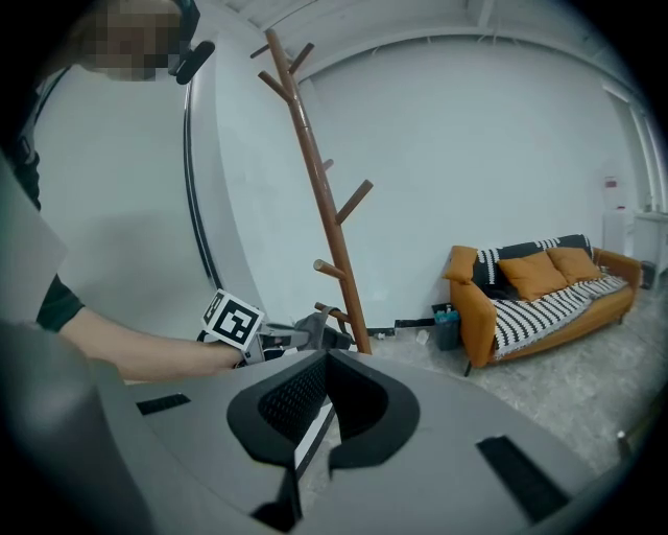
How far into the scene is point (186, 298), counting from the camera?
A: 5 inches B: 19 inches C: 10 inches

B

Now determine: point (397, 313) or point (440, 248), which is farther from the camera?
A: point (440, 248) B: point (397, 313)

B

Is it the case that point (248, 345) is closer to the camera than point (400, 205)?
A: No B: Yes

B

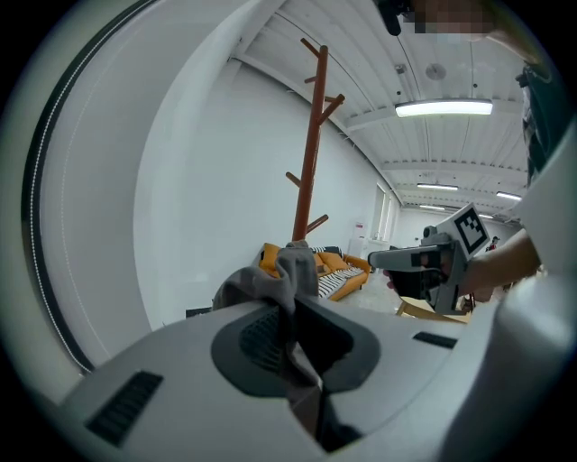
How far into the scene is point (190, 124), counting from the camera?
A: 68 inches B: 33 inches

B

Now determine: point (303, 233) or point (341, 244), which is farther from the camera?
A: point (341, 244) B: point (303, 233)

A

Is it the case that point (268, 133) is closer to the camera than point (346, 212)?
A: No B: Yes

B

